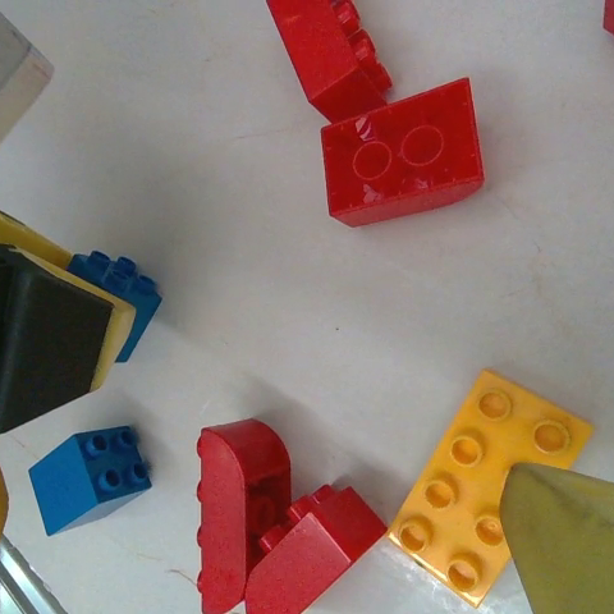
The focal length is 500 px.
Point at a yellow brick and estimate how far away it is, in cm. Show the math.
Pixel: (486, 479)
Edge pixels: (428, 571), (540, 397)
Span in the image = sqrt((540 - 428)^2 + (571 - 397)^2) = 207 px
Physical span: about 6.2 cm
Depth = focal length * physical span / span in the image = 500 * 6.2 / 207 = 15.0 cm
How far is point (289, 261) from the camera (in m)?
0.200
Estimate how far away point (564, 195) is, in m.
0.150
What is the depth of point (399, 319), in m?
0.174
